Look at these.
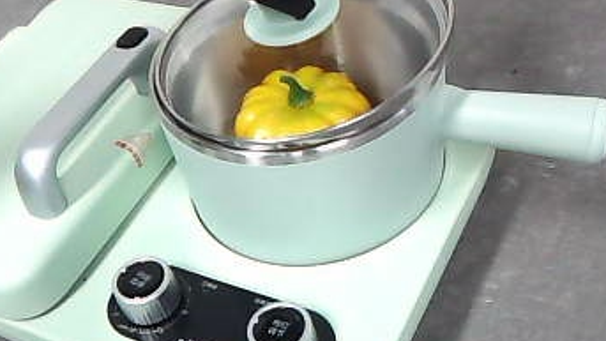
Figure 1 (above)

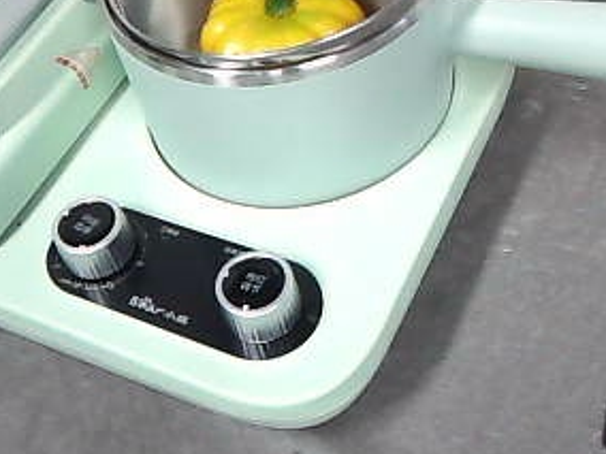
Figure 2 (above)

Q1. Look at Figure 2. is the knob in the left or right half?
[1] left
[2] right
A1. [1] left

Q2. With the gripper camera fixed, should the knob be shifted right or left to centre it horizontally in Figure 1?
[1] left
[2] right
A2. [2] right

